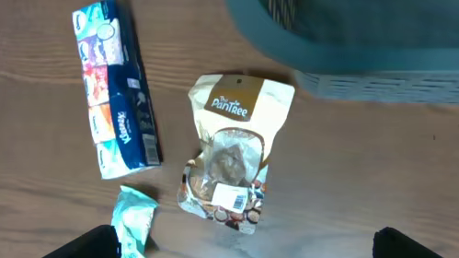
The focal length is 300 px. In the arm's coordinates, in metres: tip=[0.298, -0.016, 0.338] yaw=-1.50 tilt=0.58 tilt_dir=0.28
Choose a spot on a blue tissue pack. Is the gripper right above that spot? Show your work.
Blue tissue pack: pixel (125, 137)
Where the gripper would land: (277, 186)
Gap right in the picture ~ -0.210 m
Gap up in the picture ~ 0.067 m
Picture right, in the arm's axes = (cos(yaw), sin(yaw)) = (cos(-1.50), sin(-1.50)) = (0.071, -0.997)
Picture up, in the arm's axes = (-sin(yaw), cos(yaw)) = (0.997, 0.071)
Move = gap right * picture right + gap up * picture up = -0.210 * (0.071, -0.997) + 0.067 * (0.997, 0.071) = (0.052, 0.214) m
New position = tip + move = (0.298, -0.016) + (0.052, 0.214) = (0.350, 0.198) m
Length of the move = sqrt(0.052**2 + 0.214**2) = 0.220 m
Lined up (within 0.02 m)? 0.220 >= 0.02, so no
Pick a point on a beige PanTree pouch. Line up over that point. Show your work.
Beige PanTree pouch: pixel (241, 103)
Where the gripper would land: (277, 186)
Gap right in the picture ~ -0.046 m
Gap up in the picture ~ 0.114 m
Picture right, in the arm's axes = (cos(yaw), sin(yaw)) = (cos(-1.50), sin(-1.50)) = (0.071, -0.997)
Picture up, in the arm's axes = (-sin(yaw), cos(yaw)) = (0.997, 0.071)
Move = gap right * picture right + gap up * picture up = -0.046 * (0.071, -0.997) + 0.114 * (0.997, 0.071) = (0.110, 0.054) m
New position = tip + move = (0.298, -0.016) + (0.110, 0.054) = (0.408, 0.038) m
Length of the move = sqrt(0.110**2 + 0.054**2) = 0.123 m
Already lined up (within 0.02 m)? 0.123 >= 0.02, so no
